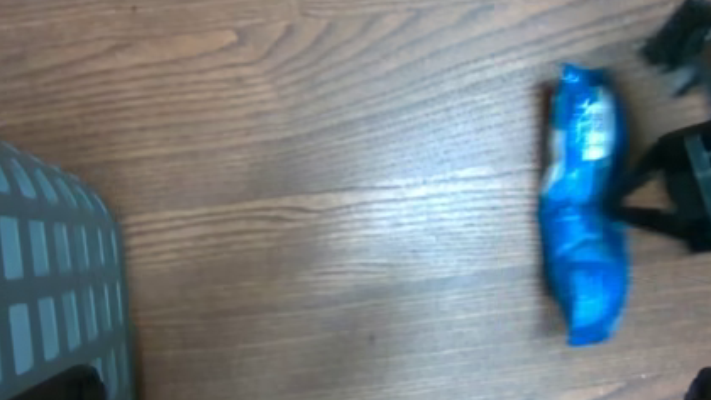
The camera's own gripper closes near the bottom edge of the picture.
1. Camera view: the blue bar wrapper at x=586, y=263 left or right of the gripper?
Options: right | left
right
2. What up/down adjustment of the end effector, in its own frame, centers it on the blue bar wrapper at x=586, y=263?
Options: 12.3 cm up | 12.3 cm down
12.3 cm down
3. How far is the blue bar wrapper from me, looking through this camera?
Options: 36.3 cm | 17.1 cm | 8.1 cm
36.3 cm
